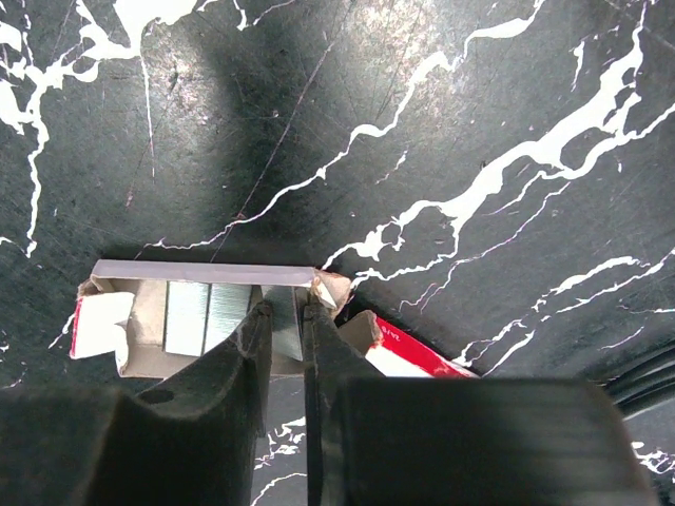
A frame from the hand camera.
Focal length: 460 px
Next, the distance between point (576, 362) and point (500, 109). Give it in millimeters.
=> 110 mm
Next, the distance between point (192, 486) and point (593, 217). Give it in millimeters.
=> 138 mm
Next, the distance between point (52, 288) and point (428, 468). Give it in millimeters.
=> 149 mm
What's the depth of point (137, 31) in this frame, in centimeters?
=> 11 cm
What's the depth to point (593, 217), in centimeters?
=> 15 cm
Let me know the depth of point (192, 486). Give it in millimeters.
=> 56 mm
